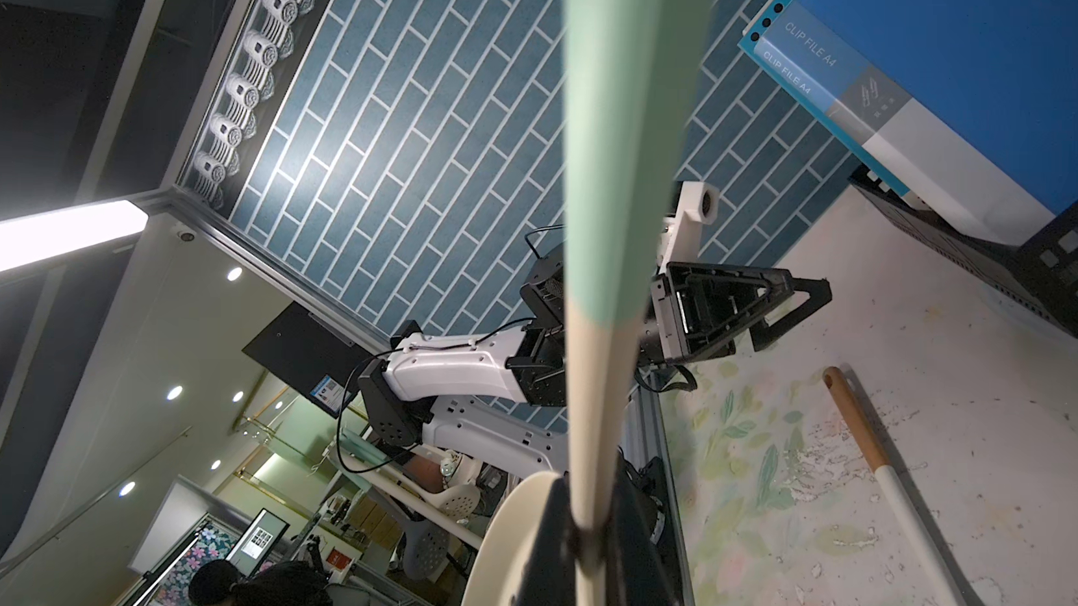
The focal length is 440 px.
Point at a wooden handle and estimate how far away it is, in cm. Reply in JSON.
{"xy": [835, 379], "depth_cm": 46.5}
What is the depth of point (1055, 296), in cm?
31.8
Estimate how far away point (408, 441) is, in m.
0.539
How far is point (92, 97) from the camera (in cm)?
171.1
